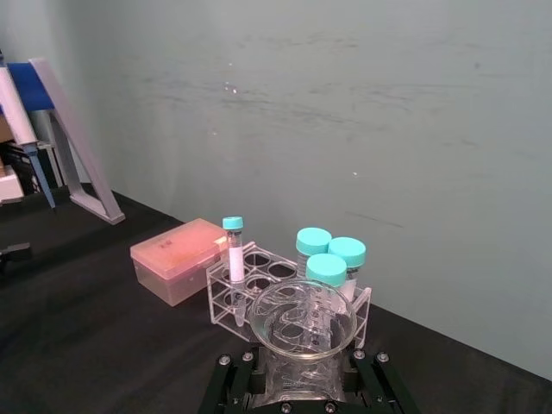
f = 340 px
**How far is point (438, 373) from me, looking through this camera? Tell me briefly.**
The depth is 0.330 m.

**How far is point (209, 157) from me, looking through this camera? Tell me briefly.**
The depth is 0.939 m.

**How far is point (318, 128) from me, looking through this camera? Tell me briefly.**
The depth is 0.698 m.

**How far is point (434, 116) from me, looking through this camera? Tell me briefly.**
The depth is 0.558 m.

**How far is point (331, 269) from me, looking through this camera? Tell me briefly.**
The depth is 0.280 m.

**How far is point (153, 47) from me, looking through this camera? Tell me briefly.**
The depth is 0.921 m.

